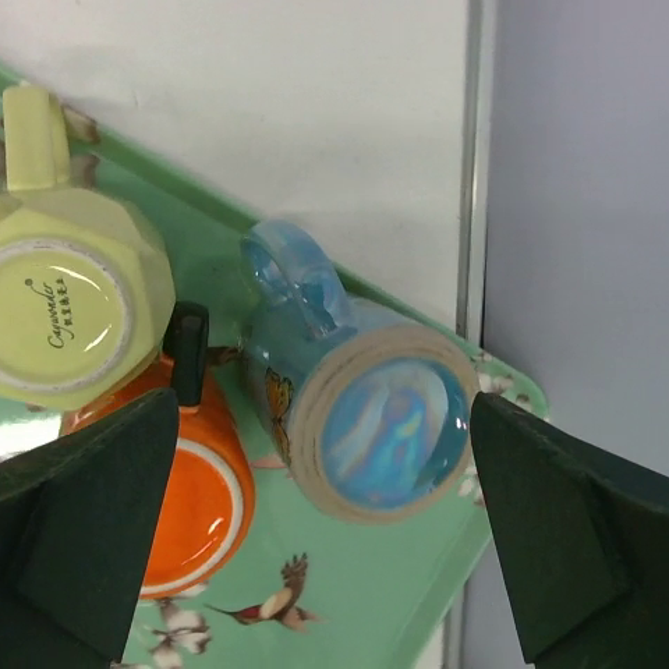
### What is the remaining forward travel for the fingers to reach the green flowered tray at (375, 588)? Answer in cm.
Around 2.5 cm

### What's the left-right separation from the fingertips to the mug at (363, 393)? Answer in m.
Right 0.014 m

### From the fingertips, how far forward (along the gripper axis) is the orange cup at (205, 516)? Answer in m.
Around 0.005 m

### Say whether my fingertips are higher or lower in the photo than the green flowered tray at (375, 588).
Higher

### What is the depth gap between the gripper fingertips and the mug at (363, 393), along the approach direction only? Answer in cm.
Around 3.3 cm

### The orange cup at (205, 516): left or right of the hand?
Left

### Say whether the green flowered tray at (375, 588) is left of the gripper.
No

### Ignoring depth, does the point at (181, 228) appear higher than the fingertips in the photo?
Yes

